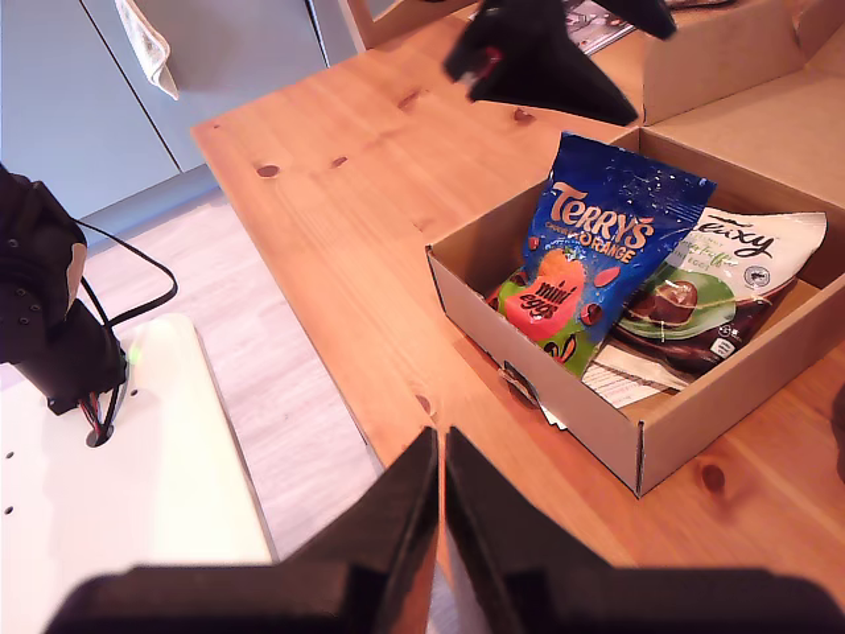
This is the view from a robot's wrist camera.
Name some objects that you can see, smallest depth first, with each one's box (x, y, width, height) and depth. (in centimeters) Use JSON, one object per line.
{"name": "cardboard box", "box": [428, 128, 417, 367], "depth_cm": 28.6}
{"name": "blue candy bag", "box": [489, 133, 227, 243], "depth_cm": 37.5}
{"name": "cardboard box", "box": [642, 0, 203, 207], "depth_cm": 49.7}
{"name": "white towel", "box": [115, 0, 63, 100], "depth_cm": 158.5}

